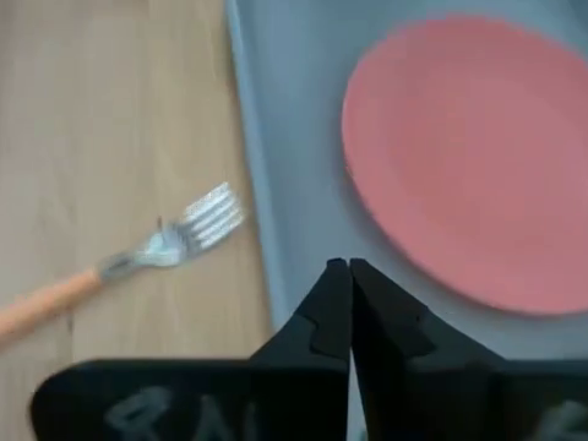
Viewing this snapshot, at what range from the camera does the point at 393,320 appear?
7.3cm

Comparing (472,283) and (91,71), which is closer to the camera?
(472,283)

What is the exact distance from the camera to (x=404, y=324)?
2.82 inches

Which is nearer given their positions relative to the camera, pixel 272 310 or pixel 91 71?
pixel 272 310

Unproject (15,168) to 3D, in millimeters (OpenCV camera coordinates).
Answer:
(-175, -33, 254)

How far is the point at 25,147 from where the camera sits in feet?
0.855

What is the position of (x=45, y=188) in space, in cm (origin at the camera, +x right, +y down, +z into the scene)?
(-15.4, -2.0, 25.2)

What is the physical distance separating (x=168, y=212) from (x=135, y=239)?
26 mm

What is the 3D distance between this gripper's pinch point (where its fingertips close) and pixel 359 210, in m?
0.169

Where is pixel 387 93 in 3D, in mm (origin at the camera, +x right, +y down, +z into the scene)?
(72, -97, 302)

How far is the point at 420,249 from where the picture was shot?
0.252 metres

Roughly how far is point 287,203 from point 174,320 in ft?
0.330

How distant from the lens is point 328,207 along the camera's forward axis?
0.886 feet

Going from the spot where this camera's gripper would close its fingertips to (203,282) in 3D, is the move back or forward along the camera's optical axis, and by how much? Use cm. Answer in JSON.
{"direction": "forward", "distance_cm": 13.2}

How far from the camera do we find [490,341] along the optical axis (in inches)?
9.69

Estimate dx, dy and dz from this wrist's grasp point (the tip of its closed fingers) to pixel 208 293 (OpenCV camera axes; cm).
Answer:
(-6.5, 2.5, 13.0)

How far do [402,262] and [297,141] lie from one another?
0.370 feet

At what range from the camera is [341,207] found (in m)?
0.271

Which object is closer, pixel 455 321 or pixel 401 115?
pixel 455 321

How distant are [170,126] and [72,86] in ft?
0.247

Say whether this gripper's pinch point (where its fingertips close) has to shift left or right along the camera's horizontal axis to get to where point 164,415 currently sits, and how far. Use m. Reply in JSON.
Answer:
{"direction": "left", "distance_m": 0.026}

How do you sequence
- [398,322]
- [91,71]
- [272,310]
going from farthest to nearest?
[91,71] > [272,310] > [398,322]

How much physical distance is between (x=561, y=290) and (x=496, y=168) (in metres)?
0.099

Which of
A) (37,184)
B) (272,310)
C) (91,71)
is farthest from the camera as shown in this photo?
(91,71)

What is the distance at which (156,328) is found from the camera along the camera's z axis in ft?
0.746

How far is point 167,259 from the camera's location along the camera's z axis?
0.243 metres

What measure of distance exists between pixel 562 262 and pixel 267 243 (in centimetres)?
20.6
